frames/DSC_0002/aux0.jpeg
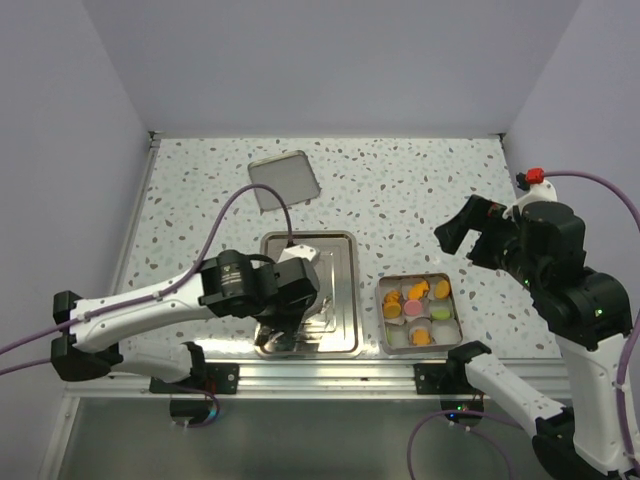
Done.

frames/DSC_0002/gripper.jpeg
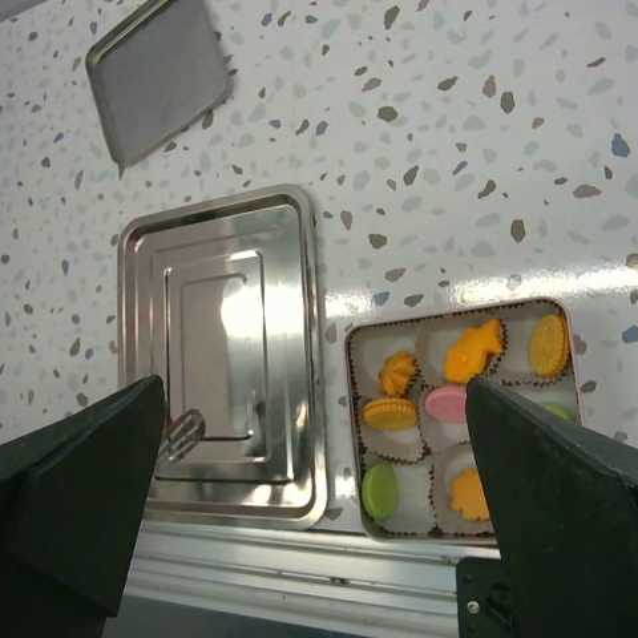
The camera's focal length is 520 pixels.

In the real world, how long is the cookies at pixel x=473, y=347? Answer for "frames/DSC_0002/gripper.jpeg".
0.065 m
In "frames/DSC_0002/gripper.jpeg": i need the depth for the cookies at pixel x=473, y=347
0.430 m
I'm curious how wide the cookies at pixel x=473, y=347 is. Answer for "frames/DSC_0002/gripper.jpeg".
0.031 m
